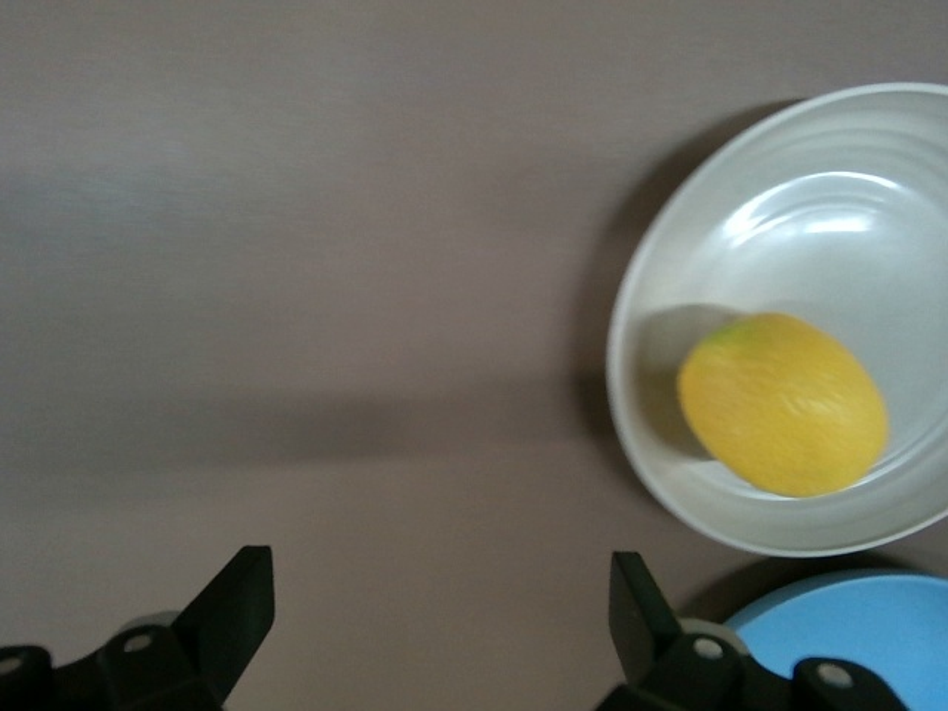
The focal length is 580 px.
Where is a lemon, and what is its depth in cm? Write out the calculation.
Position in the image: (782, 403)
Endpoints: (701, 340), (868, 470)
Apparent size = √((868 − 701)² + (470 − 340)²) = 212 px
Real size ≈ 7.8 cm
Distance = focal length × real size ÷ apparent size = 580 × 7.8 ÷ 212 = 21.3 cm
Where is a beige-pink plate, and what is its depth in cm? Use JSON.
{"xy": [830, 208], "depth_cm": 23.3}
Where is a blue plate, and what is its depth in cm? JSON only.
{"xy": [845, 637], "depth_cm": 29.6}
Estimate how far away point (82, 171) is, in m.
0.23
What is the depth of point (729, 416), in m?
0.21
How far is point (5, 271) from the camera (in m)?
0.24
